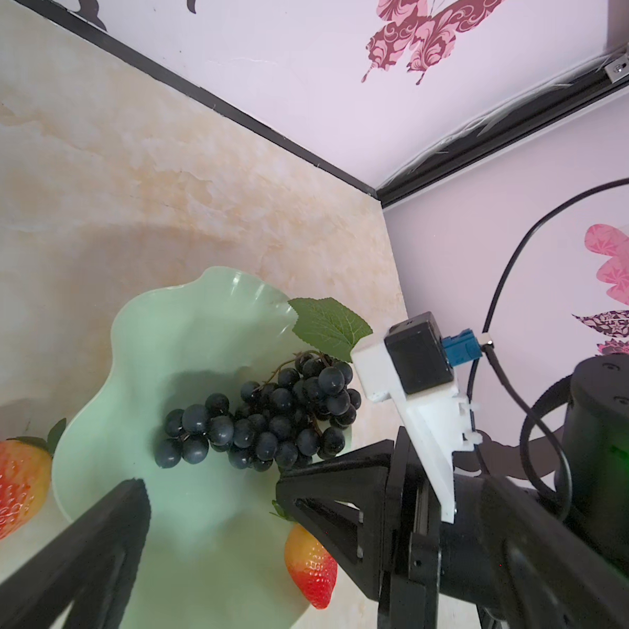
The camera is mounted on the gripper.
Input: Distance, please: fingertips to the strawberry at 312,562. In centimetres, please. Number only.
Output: 18.3
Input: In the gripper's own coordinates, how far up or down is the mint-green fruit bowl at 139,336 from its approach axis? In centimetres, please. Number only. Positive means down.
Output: 2.6
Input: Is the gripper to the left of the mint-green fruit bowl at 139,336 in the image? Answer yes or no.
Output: no
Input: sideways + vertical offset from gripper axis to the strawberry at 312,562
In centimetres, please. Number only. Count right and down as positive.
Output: [0.2, 16.6]
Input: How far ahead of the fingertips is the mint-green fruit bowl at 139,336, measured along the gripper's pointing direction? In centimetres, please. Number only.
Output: 12.0
